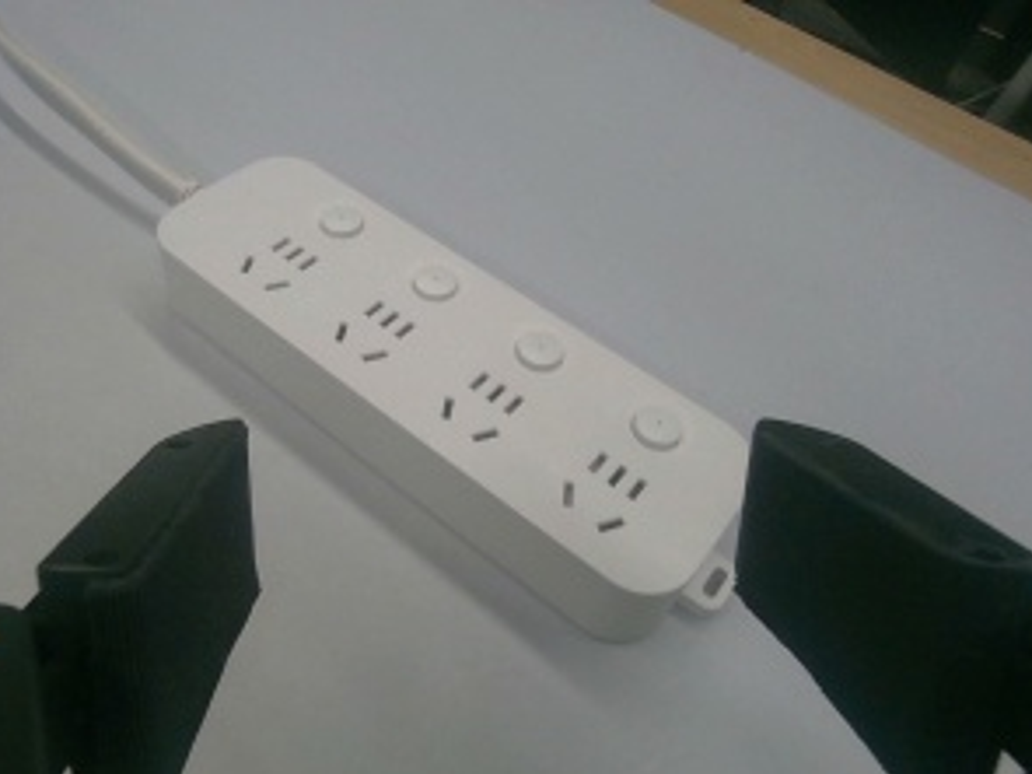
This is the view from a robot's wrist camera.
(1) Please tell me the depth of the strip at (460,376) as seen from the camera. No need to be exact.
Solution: It's 23 cm away.
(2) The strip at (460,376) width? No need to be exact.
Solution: Roughly 7 cm.
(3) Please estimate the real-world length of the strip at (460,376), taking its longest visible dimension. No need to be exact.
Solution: My estimate is 20 cm.
